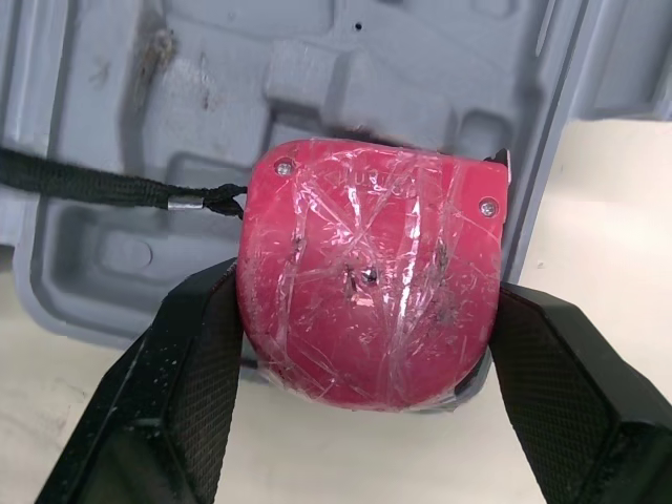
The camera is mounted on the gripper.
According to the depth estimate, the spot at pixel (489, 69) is 106 mm from the camera.
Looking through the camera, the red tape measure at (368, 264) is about 83 mm away.
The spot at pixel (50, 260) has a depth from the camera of 102 mm.
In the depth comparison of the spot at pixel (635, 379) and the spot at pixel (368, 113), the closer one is the spot at pixel (635, 379).
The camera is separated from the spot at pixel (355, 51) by 102 mm.
